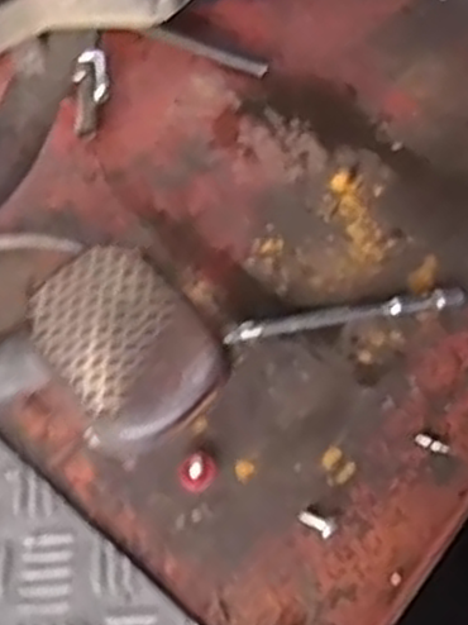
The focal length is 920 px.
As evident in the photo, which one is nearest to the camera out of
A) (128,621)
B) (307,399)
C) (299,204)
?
(128,621)

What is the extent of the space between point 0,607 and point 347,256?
0.287 m

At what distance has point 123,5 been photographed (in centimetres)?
32.7

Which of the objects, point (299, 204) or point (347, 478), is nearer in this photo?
point (347, 478)

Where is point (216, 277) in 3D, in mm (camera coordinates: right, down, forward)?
(-11, -23, 581)

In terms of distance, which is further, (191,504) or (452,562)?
(452,562)

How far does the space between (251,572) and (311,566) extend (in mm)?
33

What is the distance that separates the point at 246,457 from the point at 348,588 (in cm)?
8.8

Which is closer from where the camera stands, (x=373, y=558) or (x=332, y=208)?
(x=373, y=558)

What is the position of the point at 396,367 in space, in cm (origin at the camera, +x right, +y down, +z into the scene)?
(9.8, 3.2, 55.8)

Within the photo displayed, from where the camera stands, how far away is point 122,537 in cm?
50.7

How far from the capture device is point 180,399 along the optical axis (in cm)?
22.4

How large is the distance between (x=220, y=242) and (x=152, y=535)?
18.8 centimetres

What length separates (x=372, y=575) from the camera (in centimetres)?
50.5

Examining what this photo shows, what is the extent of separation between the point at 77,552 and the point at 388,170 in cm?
31.4

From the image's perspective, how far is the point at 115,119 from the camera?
64.2cm

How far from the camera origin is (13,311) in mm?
569

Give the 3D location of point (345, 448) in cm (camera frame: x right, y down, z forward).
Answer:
(6.4, 7.6, 53.6)

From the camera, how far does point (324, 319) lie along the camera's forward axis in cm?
56.1

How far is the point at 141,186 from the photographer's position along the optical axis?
614mm

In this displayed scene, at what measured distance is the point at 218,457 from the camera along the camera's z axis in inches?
20.92

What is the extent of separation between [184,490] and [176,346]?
30.5cm

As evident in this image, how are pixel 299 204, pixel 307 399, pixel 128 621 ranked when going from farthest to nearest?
pixel 299 204, pixel 307 399, pixel 128 621
